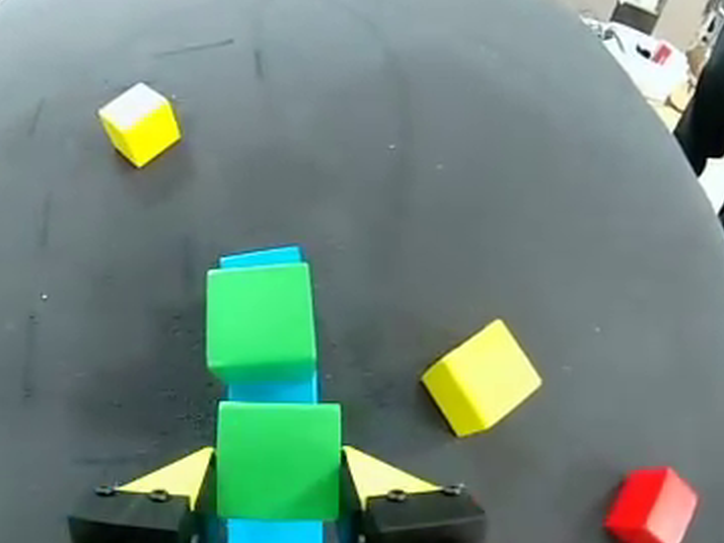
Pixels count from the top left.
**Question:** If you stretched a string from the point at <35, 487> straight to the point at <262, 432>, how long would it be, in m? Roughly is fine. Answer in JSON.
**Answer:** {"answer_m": 0.13}

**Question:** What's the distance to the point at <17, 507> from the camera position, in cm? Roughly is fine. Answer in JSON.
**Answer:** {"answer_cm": 12}

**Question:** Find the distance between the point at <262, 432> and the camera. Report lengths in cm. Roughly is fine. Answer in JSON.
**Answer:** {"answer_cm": 10}

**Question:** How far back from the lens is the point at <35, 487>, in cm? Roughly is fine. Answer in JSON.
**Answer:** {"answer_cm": 13}

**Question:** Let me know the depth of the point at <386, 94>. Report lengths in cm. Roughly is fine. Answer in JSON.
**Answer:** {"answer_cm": 25}

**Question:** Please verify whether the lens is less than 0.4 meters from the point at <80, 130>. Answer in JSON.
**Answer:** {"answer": true}

